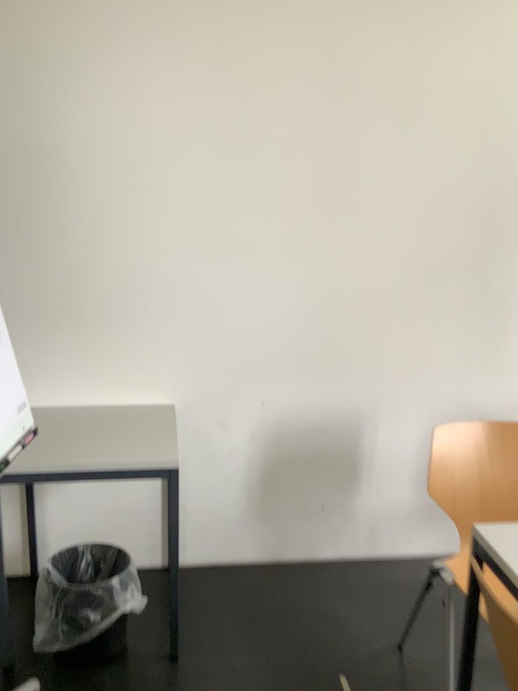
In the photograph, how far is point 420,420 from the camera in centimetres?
304

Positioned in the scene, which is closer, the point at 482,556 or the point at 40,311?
the point at 482,556

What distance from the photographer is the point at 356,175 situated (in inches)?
109

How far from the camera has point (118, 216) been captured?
2682mm

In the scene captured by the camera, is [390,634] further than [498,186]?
No

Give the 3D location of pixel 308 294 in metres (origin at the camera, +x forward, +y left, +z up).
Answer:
(2.85, -0.19, 0.20)

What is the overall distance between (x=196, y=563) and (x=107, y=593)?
71 centimetres

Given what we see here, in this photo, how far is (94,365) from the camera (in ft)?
9.18

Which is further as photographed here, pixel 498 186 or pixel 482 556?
pixel 498 186

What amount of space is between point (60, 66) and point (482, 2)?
1.54m

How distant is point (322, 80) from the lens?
8.76 ft

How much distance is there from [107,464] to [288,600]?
992 millimetres

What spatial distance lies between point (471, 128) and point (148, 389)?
5.24 ft

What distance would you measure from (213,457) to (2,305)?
1.03 m

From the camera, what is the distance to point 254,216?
2.75 metres

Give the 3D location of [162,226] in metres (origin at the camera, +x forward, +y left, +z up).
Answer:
(2.71, 0.36, 0.45)

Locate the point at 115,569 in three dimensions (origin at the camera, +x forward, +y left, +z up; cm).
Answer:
(245, 50, -77)

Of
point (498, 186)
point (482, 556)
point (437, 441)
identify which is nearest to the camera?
point (482, 556)

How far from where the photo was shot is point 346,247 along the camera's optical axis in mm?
2826

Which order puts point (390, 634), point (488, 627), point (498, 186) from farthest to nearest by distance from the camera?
1. point (498, 186)
2. point (390, 634)
3. point (488, 627)

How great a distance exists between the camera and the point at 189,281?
2.77 meters

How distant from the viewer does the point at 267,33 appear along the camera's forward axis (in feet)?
8.55

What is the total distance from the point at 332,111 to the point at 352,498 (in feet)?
5.16
